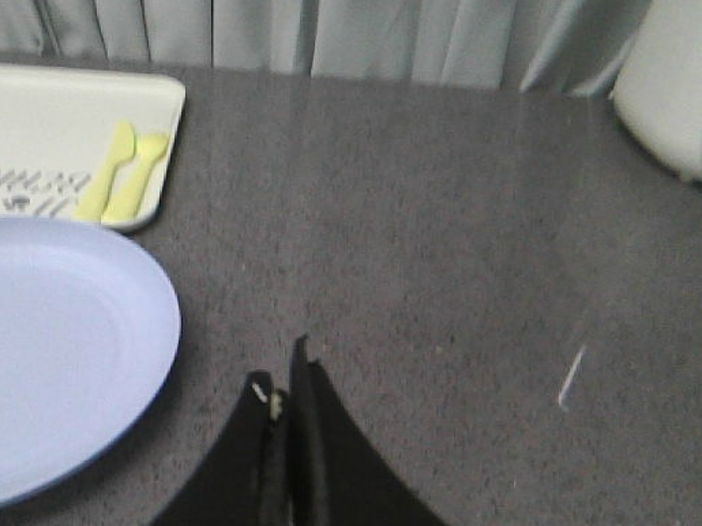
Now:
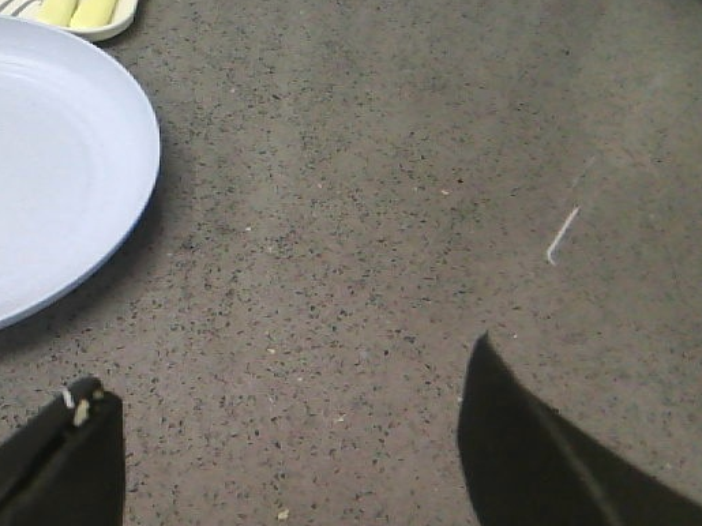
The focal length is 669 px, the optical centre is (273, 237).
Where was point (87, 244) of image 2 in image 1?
[115, 410]
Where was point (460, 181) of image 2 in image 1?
[452, 340]
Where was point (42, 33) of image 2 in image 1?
[77, 230]
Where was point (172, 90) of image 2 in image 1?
[190, 269]
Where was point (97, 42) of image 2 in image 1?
[125, 233]
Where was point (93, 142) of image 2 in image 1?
[120, 318]
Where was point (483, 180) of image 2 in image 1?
[473, 338]
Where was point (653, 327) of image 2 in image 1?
[646, 471]
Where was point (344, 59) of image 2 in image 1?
[340, 235]
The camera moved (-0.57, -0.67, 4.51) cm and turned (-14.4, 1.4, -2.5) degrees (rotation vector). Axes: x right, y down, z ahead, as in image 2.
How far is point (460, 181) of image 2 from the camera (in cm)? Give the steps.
Match in image 1: (452, 340)
Lens distortion: small
Without the rotation = (452, 340) rotated by (14.4, -1.4, 2.5) degrees = (432, 178)
Shift in x = 432 - 460 = -28 px
Pixels from centre = 432 - 273 = 159 px
Depth = (focal length * move right - pixels from centre * move ahead) / shift = (669 * (-0.57) - 159 * 4.51) / (-28) = (-381.33 - 717.09) / (-28) = -1098.42 / (-28) = 39.2 cm
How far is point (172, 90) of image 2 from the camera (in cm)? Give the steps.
Match in image 1: (190, 269)
Lens distortion: small
Without the rotation = (190, 269) rotated by (14.4, -1.4, 2.5) degrees = (174, 95)
Shift in y = 95 - 90 = 5 px, too small to triangulate
Depth by eye ~ 42.2 cm
